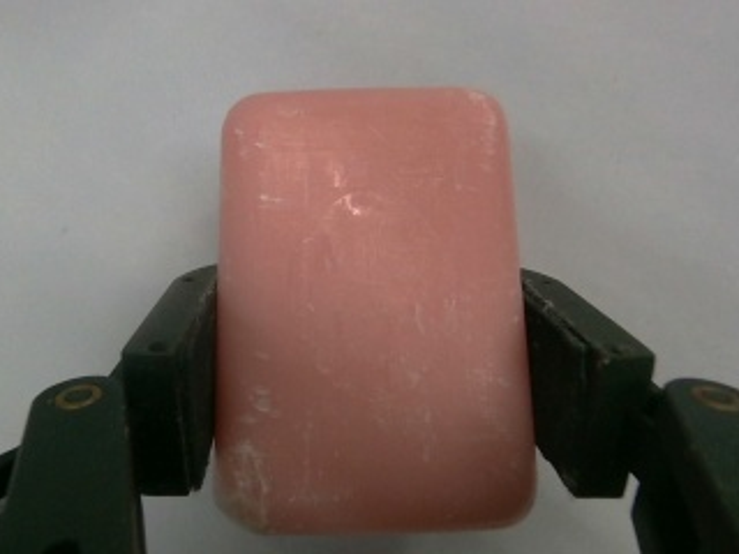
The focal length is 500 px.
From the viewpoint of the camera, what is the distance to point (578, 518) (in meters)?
0.112

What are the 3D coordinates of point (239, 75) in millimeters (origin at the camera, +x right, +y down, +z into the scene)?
(-33, -50, 122)

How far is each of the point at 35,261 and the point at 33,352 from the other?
0.021m

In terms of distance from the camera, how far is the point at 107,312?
11.0cm

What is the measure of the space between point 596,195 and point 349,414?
0.276 ft

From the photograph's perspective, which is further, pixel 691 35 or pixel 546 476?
pixel 691 35

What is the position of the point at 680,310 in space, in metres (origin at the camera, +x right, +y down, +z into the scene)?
(0.070, 0.008, 0.121)

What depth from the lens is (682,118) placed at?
129mm

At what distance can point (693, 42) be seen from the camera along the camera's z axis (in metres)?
0.133

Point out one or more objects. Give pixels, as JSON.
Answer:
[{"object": "pink soap", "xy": [370, 301]}]

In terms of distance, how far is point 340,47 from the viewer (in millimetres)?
125

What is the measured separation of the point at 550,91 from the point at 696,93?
0.036 metres

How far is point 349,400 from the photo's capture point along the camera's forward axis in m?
0.077

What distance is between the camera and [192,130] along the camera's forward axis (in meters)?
0.119

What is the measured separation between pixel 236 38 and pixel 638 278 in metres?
0.113

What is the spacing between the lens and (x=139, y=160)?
0.117 metres
